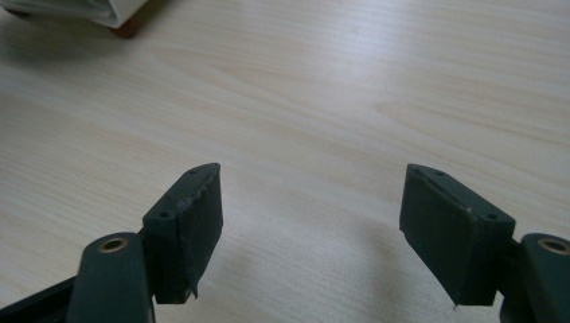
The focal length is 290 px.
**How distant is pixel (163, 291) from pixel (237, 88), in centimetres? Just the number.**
12.1

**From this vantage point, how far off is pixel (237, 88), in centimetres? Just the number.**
16.6

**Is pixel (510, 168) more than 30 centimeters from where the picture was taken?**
No.

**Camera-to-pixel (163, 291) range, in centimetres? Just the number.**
6.9

